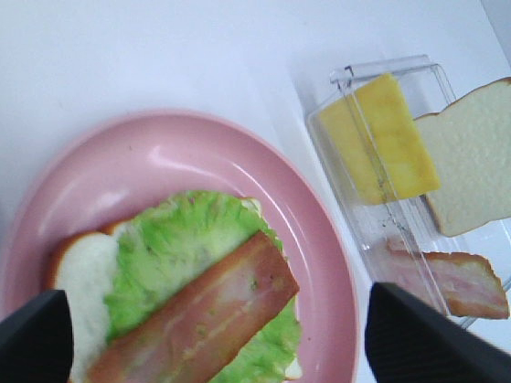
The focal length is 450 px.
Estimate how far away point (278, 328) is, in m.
0.256
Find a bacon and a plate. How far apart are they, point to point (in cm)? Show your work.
Bacon: at (150, 372), depth: about 20.9 cm
Plate: at (143, 157), depth: about 26.0 cm
Difference across the image: about 10.5 cm
Depth difference = 26.0 - 20.9 = 5.1 cm
Straight-line distance = sqrt(difference across the image^2 + depth difference^2) = sqrt(10.5^2 + 5.1^2) = 11.7 cm
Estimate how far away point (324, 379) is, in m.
0.276
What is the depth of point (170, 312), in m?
0.221
